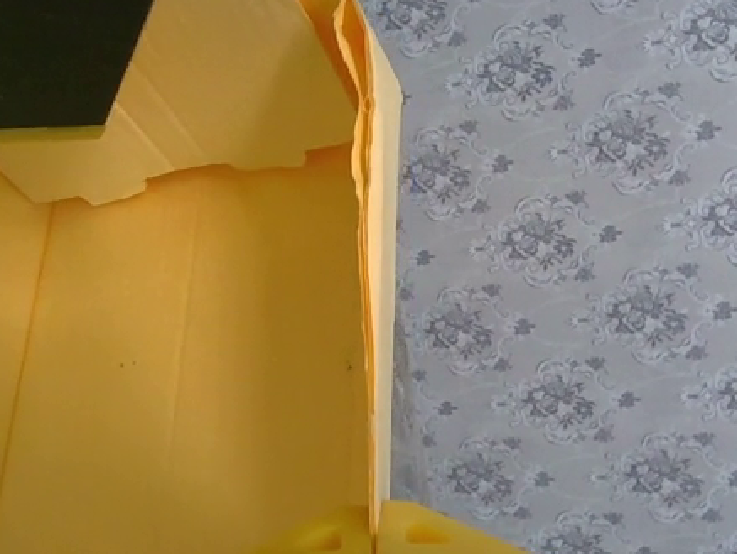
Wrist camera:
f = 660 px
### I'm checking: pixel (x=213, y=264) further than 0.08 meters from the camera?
yep

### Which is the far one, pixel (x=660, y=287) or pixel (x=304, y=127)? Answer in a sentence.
The farther one is pixel (x=660, y=287).

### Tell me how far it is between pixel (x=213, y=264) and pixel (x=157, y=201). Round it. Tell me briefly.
Just about 0.02 meters.

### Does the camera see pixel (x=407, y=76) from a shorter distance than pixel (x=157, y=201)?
nope

